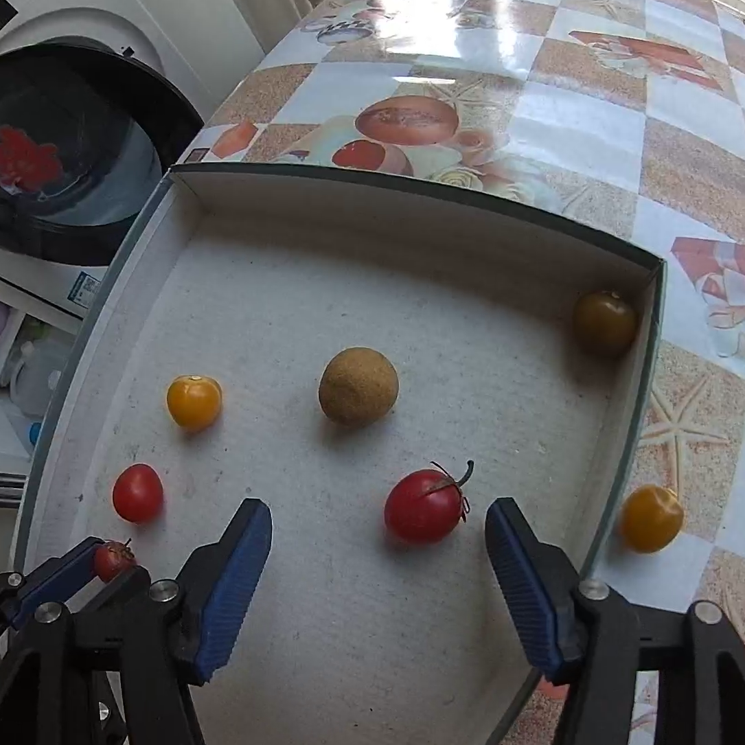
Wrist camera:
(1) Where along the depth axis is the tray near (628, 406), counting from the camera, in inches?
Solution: Estimated at 4.1 in.
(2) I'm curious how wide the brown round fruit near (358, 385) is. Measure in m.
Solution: 0.024 m
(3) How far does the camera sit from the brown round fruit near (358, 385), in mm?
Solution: Approximately 125 mm.
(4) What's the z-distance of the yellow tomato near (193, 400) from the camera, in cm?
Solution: The depth is 14.3 cm.
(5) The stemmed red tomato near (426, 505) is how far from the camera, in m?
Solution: 0.117 m or so.
